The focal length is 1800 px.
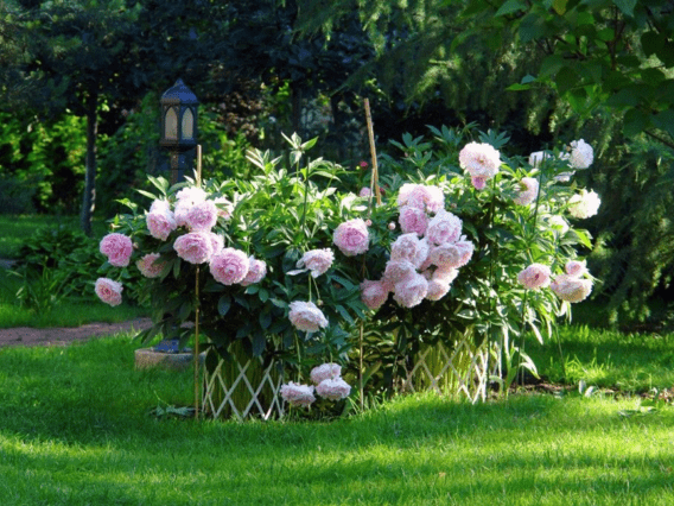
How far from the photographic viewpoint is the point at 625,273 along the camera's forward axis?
13.2m

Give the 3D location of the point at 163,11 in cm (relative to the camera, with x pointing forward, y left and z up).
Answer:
(1885, 182, 253)

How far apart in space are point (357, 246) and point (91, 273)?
9.45m

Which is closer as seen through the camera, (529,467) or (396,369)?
(529,467)

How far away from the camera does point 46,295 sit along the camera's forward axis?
15760 mm

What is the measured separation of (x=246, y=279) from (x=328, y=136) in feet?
32.2

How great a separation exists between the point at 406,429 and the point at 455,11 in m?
5.42

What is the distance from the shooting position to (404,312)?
9.32 meters

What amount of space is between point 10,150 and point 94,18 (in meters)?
11.6

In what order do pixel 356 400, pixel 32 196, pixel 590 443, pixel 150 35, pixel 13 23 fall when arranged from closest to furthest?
pixel 590 443
pixel 356 400
pixel 13 23
pixel 150 35
pixel 32 196

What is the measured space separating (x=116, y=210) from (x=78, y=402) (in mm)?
15854

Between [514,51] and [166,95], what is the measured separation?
112 inches

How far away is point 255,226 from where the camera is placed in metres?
8.78

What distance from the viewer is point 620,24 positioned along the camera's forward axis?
561 centimetres

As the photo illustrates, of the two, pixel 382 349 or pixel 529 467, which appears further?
pixel 382 349

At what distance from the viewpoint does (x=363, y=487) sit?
6740mm

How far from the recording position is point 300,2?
14.5 m

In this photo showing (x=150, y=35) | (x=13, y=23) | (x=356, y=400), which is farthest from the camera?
(x=150, y=35)

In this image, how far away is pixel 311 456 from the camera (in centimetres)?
762

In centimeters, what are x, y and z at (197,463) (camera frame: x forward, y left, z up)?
(763, 59, -89)

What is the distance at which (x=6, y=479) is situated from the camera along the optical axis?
704cm

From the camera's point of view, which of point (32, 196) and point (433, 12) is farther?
point (32, 196)

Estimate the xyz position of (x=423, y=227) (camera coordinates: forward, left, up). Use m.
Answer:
(8.85, -0.42, 0.13)
